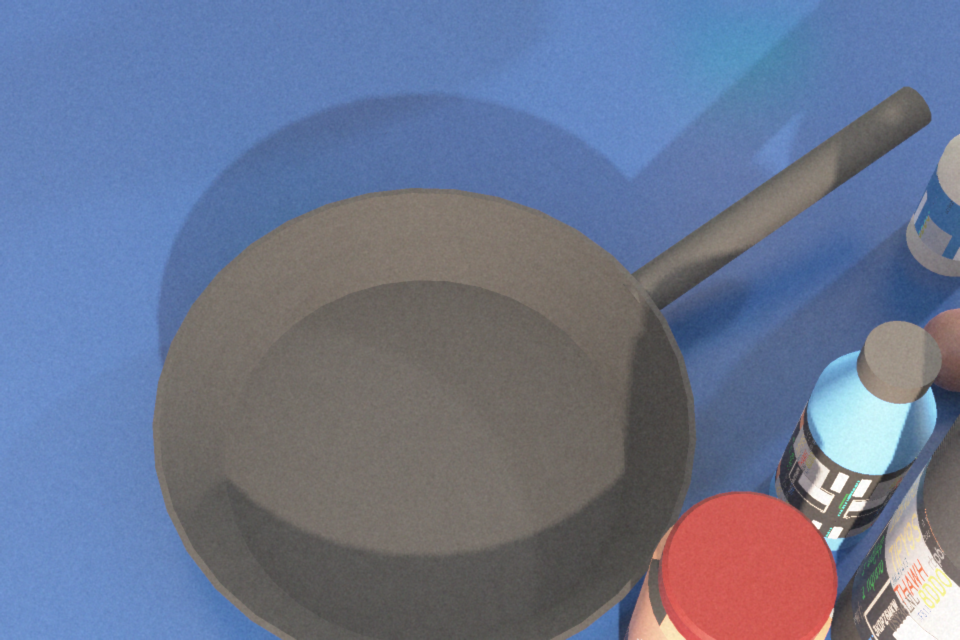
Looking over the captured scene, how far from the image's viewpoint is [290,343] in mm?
761

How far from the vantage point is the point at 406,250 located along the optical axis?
77.2 centimetres

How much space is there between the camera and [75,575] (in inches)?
27.69

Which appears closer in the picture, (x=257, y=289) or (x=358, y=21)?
(x=257, y=289)

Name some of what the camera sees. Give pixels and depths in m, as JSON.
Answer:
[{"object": "bottle", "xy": [861, 432], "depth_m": 0.631}]

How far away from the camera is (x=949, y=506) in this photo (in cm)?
54.6

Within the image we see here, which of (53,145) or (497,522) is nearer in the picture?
(497,522)

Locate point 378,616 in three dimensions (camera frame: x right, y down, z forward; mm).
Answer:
(-45, 130, 694)

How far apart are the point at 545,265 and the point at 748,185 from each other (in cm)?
13.1

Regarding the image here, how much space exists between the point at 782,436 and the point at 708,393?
0.133 feet

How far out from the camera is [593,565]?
706 mm

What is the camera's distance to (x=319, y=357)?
2.487 feet

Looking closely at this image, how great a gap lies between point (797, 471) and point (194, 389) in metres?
0.27

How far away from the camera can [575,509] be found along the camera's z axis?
2.372 feet

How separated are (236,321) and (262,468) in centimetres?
7.0

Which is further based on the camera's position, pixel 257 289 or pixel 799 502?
pixel 257 289

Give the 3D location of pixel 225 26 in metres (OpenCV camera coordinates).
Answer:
(-0.139, -0.160, 0.863)

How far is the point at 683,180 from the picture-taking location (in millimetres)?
822
